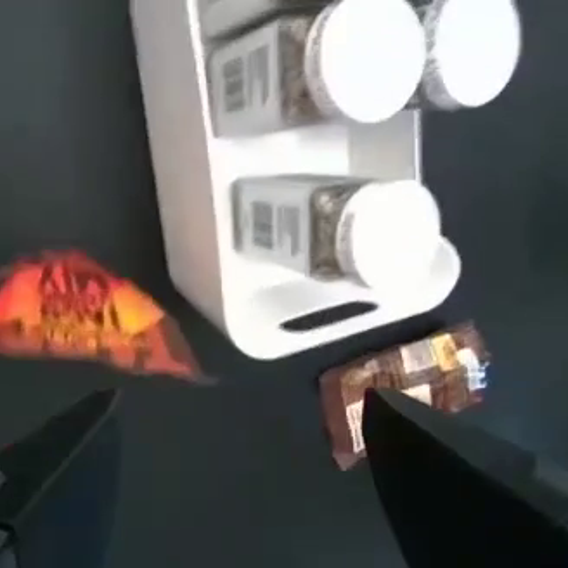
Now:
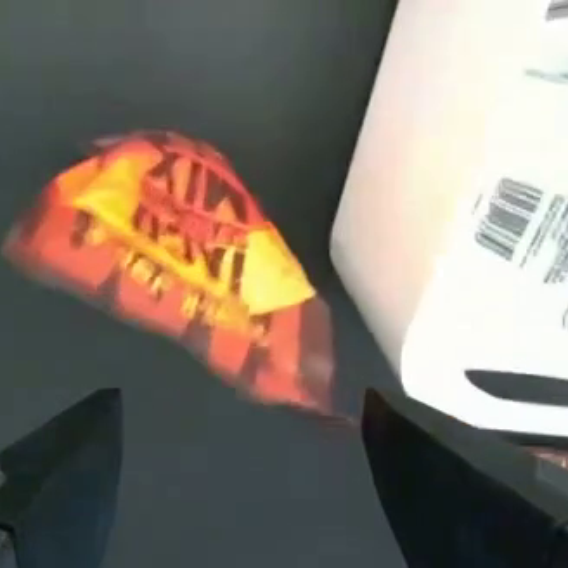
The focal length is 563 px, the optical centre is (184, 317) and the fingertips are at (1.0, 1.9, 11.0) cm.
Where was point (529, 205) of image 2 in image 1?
[268, 216]
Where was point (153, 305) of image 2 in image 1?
[73, 349]
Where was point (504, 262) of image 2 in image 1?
[271, 251]
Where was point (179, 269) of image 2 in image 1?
[79, 327]
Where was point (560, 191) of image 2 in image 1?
[278, 204]
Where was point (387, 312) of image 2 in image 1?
[210, 307]
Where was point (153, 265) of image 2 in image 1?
[62, 332]
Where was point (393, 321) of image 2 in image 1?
[216, 310]
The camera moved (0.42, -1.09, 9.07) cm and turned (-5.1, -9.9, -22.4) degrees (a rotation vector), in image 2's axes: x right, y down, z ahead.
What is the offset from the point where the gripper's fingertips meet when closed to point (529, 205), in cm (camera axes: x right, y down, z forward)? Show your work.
In image 1: (268, 216)
Lens distortion: small
With the camera's turn undone = (268, 216) rotated by (5.1, 9.9, 22.4) degrees = (416, 221)
Disparity in x = 416 − 529 = -113 px
Pixels from centre = 416 − 184 = 232 px
Depth = (focal length × move right − pixels from centre × move ahead) / disparity = (563 × 0.42 − 232 × 9.07) / (-113) = (236.46 − 2104.24) / (-113) = -1867.78 / (-113) = 16.5 cm
Right of the camera = (x − centre x) × depth / focal length = (529 − 184) × 16.5 / 563 = 10.1 cm
Down from the camera = (y − centre y) × depth / focal length = (205 − 317) × 16.5 / 563 = -3.3 cm
Offset = (right, down, depth) − fingertips = (10.1, -3.3, 16.5) − (1.0, 1.9, 11.0) = (9.1, -5.2, 5.5) cm
Would closing now pinch that exact spot? no
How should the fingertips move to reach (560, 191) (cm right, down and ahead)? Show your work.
In image 1: (278, 204)
Lens distortion: small
With the camera's turn undone = (278, 204) rotated by (5.1, 9.9, 22.4) degrees = (432, 212)
Disparity in x = 432 − 560 = -128 px
Pixels from centre = 432 − 184 = 248 px
Depth = (focal length × move right − pixels from centre × move ahead) / disparity = (563 × 0.42 − 248 × 9.07) / (-128) = (236.46 − 2249.36) / (-128) = -2012.9 / (-128) = 15.7 cm
Right of the camera = (x − centre x) × depth / focal length = (560 − 184) × 15.7 / 563 = 10.5 cm
Down from the camera = (y − centre y) × depth / focal length = (191 − 317) × 15.7 / 563 = -3.5 cm
Offset = (right, down, depth) − fingertips = (10.5, -3.5, 15.7) − (1.0, 1.9, 11.0) = (9.5, -5.4, 4.7) cm
Would closing now pinch that exact spot? no
